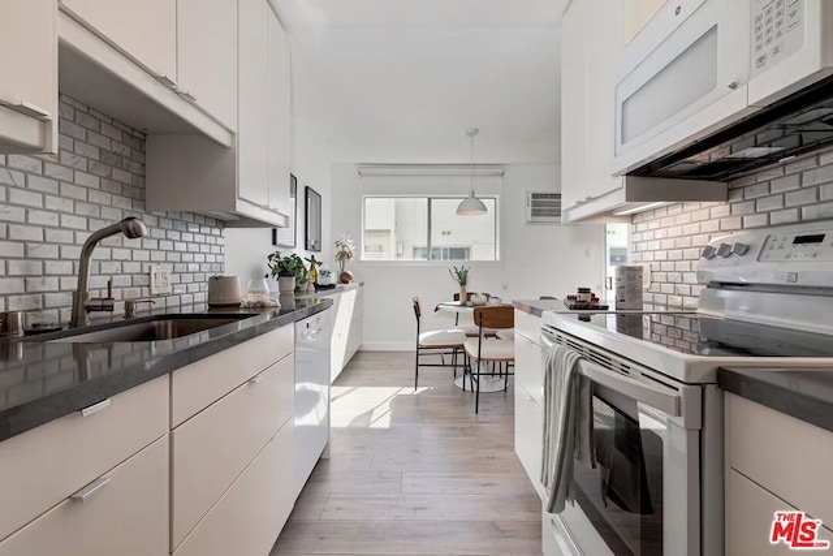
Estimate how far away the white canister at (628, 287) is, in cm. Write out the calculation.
Edge pixels: (628, 264), (628, 309)
Actual size ~ 19.6 cm
Size in the image = 309 - 264 = 45 px
Focal length ~ 440 px
Depth = focal length * actual size / size in the image = 440 * 19.6 / 45 = 191.6 cm
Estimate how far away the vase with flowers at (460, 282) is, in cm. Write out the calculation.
Edge pixels: (453, 265), (466, 303)
Actual size ~ 39.4 cm
Size in the image = sqrt((466 - 453)**2 + (303 - 265)**2) = 40 px
Depth = focal length * actual size / size in the image = 440 * 39.4 / 40 = 433.4 cm
